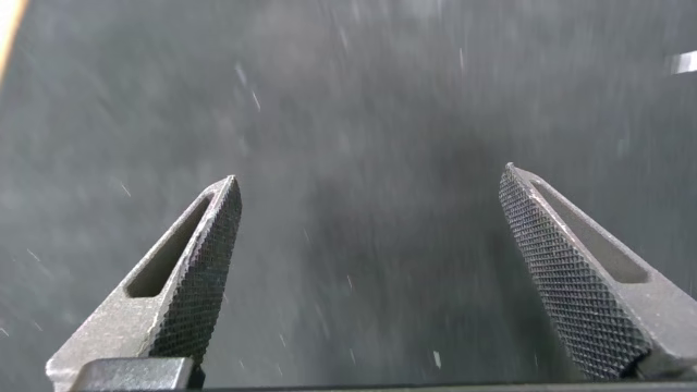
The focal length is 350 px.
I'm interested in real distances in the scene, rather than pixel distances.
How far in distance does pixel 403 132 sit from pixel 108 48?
24.3 cm

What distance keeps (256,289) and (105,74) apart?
0.209 meters

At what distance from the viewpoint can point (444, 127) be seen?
0.711 ft

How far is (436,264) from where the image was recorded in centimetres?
18.5

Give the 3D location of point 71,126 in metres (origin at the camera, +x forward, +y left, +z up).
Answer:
(0.247, 0.192, 0.048)

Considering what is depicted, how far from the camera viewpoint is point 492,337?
0.169 m

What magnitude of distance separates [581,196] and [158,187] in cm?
24.8

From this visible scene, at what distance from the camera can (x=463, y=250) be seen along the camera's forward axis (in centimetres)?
18.6

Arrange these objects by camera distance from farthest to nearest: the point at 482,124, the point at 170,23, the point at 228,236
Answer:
the point at 170,23
the point at 482,124
the point at 228,236

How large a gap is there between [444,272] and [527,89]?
13.1 centimetres

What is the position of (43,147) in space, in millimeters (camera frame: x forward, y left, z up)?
(242, 208, 33)

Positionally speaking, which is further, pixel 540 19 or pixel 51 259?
pixel 540 19

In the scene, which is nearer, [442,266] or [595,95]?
[442,266]

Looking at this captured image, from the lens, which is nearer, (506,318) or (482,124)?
(506,318)

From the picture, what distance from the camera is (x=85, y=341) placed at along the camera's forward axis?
6.6 centimetres

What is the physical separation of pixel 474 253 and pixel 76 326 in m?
0.220

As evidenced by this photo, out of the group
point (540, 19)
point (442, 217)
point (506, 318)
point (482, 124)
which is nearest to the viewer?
point (506, 318)

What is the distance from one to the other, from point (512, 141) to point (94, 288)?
25.8 cm

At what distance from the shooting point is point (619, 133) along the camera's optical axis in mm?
204

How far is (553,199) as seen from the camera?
0.097 meters

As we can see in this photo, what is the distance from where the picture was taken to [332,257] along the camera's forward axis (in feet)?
0.629

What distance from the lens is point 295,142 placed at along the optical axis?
0.223 metres

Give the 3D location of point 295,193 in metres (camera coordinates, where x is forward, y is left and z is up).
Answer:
(0.209, 0.027, 0.001)
